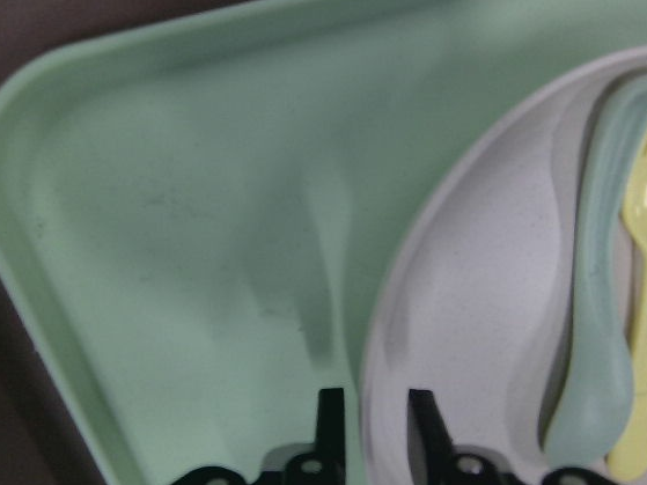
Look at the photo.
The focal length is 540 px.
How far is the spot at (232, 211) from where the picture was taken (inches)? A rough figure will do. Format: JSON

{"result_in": 6}

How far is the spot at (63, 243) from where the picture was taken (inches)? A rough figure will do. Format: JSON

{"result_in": 6}

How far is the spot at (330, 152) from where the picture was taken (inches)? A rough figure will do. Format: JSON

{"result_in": 6}

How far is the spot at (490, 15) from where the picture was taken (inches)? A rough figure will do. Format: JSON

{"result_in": 7}

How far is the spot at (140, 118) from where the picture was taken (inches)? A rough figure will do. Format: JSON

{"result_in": 6}

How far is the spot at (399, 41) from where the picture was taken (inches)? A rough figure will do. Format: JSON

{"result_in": 6}

